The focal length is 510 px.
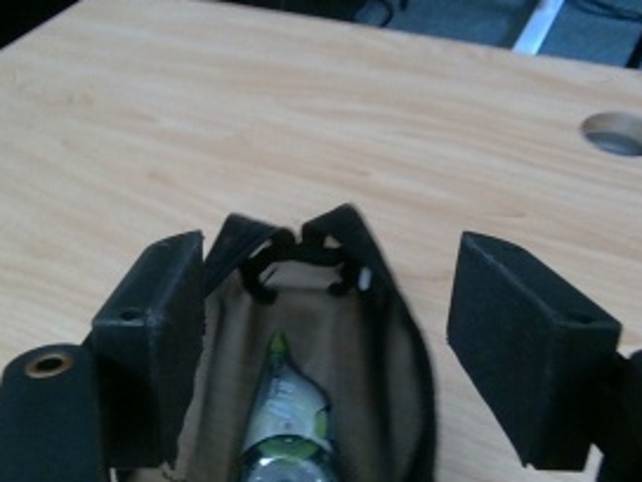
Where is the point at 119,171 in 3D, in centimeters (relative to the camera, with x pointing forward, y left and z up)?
(36.0, 14.6, 5.0)

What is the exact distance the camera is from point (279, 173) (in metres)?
0.351

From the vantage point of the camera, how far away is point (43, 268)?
301 mm

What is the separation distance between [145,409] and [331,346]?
0.631 ft

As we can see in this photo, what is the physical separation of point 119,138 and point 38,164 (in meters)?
0.062

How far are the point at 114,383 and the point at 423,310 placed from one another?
222 millimetres

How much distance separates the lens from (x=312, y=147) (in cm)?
36.7

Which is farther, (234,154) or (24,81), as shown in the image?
(24,81)

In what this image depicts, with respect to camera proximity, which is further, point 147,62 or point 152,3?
point 152,3

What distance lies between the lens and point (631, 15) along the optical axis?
163.2cm

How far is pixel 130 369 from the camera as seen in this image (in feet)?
0.224

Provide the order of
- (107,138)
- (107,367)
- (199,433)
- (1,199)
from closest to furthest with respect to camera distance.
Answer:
1. (107,367)
2. (199,433)
3. (1,199)
4. (107,138)

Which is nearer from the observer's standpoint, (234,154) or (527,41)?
(234,154)

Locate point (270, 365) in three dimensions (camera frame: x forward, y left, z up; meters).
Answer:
(0.246, 0.025, -0.060)

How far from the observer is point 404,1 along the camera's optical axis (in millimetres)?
1724

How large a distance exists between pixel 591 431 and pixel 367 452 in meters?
0.161

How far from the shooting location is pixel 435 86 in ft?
1.352

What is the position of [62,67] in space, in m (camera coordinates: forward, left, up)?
(0.466, 0.244, 0.164)

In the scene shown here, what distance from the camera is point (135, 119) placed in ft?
1.318

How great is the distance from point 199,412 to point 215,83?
11.42 inches

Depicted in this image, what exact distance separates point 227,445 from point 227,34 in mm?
394

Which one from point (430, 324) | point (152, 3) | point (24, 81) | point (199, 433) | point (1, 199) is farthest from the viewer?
point (152, 3)

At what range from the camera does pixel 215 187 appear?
0.344 metres
